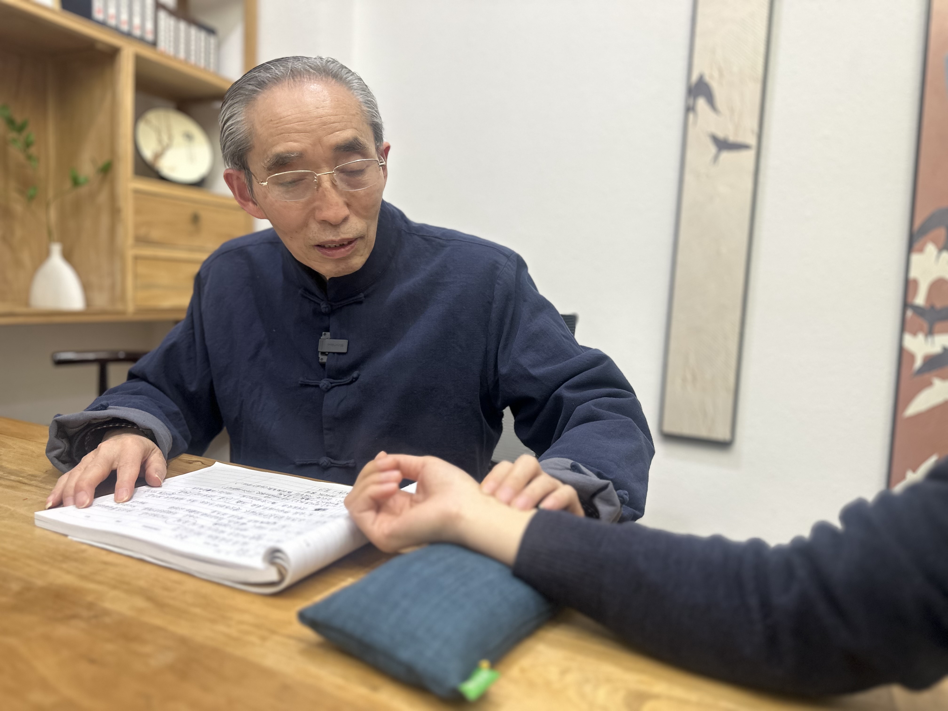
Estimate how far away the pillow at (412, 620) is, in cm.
48.2
